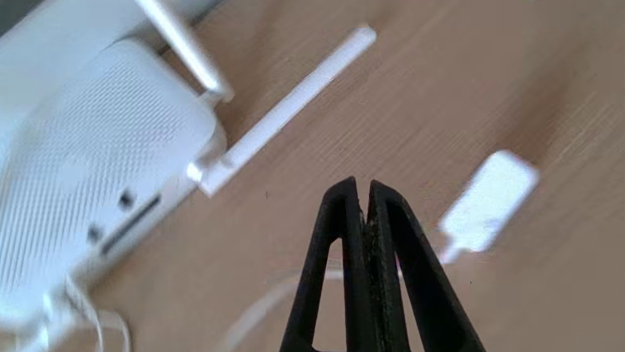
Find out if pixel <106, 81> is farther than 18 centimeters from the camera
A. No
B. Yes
B
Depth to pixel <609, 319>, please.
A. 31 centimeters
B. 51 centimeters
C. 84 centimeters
A
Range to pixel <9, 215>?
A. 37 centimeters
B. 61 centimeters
A
